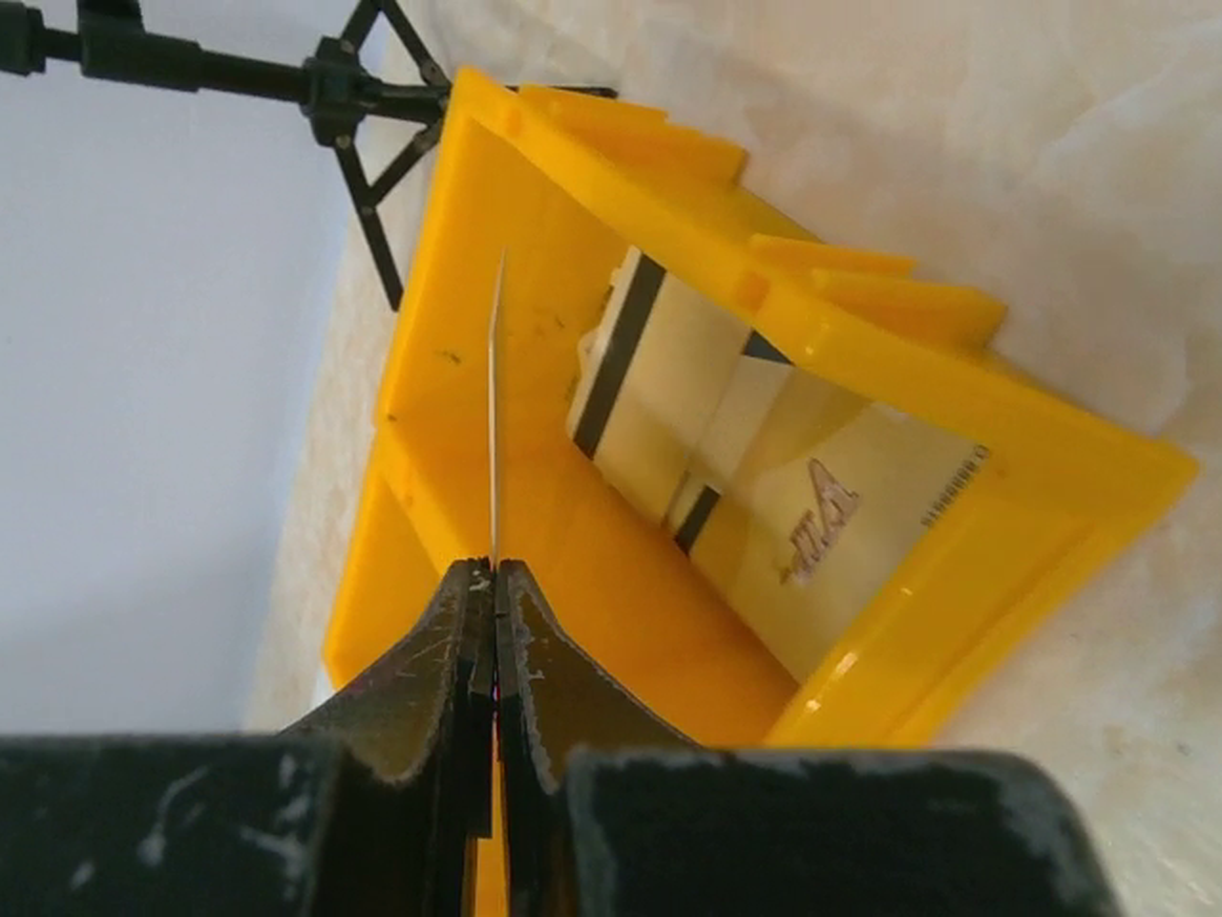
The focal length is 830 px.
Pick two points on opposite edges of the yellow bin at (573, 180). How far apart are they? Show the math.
Real size ≈ 19.7 cm
Opposite edges: (385, 373), (1135, 536)
Apparent size = √((1135 - 385)² + (536 - 373)²) = 768 px
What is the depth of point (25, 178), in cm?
43.4
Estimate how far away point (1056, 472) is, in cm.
13.5
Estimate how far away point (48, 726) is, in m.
0.760
